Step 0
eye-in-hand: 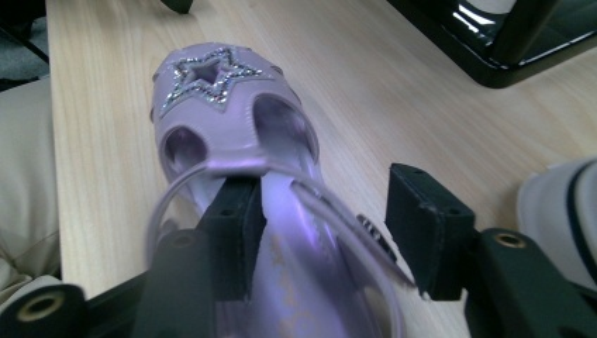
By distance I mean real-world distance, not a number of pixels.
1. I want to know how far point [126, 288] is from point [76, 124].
17.0 centimetres
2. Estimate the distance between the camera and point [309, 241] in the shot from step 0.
11.8 centimetres
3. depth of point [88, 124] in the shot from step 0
18.8 centimetres
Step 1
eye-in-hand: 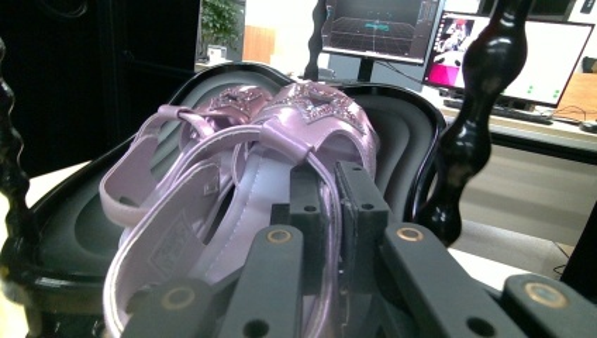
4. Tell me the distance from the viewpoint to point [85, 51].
129.6 centimetres
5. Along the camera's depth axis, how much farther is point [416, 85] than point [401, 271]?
157.7 centimetres
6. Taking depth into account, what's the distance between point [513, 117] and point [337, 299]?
163.4 centimetres
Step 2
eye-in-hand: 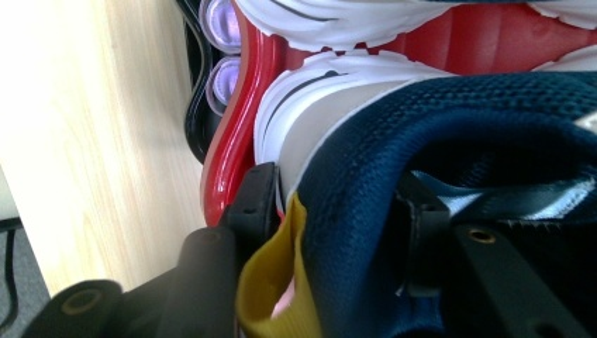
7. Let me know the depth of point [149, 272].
47.6 centimetres
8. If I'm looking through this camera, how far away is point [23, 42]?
34.7 centimetres
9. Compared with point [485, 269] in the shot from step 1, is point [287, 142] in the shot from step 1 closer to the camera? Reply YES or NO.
YES
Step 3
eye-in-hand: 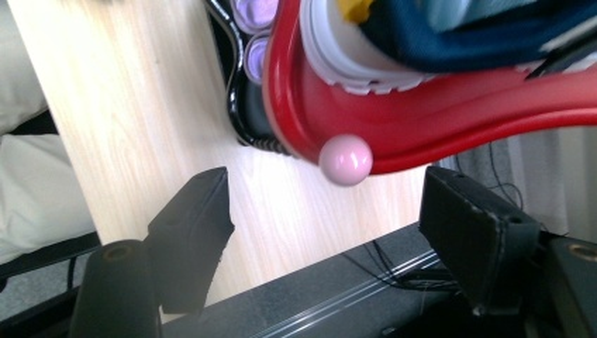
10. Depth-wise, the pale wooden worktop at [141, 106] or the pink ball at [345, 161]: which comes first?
The pink ball
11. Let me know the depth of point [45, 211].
47.3 centimetres
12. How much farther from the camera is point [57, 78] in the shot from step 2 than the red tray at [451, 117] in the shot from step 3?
17.5 centimetres
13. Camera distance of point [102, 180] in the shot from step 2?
41.4 centimetres
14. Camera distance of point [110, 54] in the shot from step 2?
37.7 centimetres
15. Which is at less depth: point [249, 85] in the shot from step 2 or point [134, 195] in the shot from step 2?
Point [249, 85] in the shot from step 2
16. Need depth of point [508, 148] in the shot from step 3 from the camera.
152.7 centimetres
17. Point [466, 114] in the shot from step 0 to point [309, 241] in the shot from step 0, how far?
11.1 centimetres
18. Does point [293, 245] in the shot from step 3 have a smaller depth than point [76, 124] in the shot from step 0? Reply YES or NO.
NO
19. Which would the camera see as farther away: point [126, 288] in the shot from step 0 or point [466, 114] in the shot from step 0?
Point [466, 114] in the shot from step 0
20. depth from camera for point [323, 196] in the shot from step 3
55.8 centimetres
